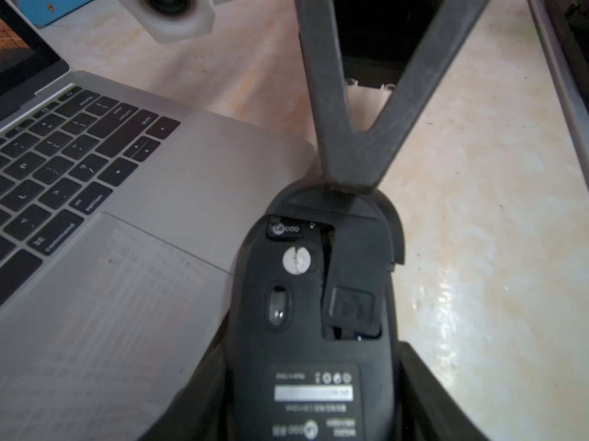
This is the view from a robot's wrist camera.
Distance of the surface at (193, 300) from the lens?

~11.2 cm

How long would a straight line from the surface at (197, 111) to the surface at (220, 315) be?

~13.0 cm

50 cm: is the surface at (89, 94) farther than that from the camera?

no

Quick one: depth of the surface at (558, 162)?

~13.9 cm

How far is the surface at (504, 378) from me, looking through this camera?

~9.2 cm

Can you see whether the surface at (197, 111) or the surface at (220, 315) is farther from the camera?

the surface at (197, 111)

So how far away from us is the surface at (241, 300) in this picture?

~8.8 cm

